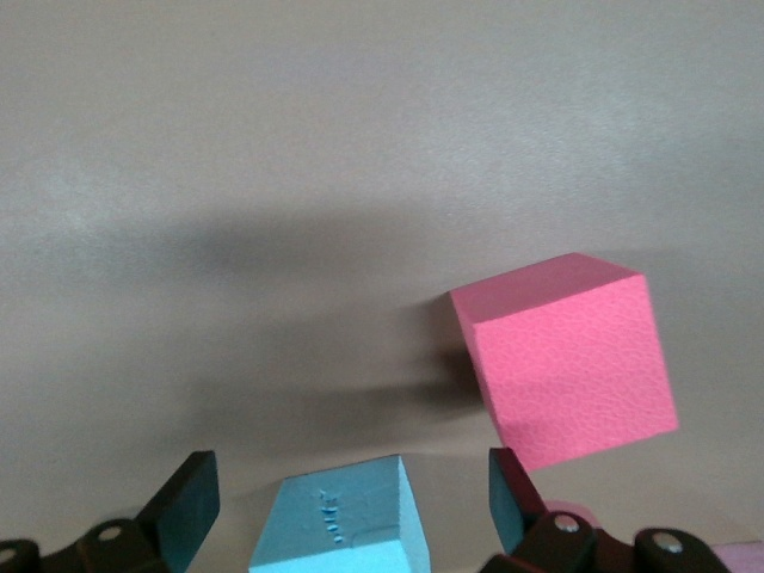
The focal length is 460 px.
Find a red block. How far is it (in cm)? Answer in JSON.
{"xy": [562, 371], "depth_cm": 15.9}
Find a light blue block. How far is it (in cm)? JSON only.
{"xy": [340, 515], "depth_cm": 19.6}
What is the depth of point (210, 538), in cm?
24.1
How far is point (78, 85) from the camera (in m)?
0.200
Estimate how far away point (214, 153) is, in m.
0.204
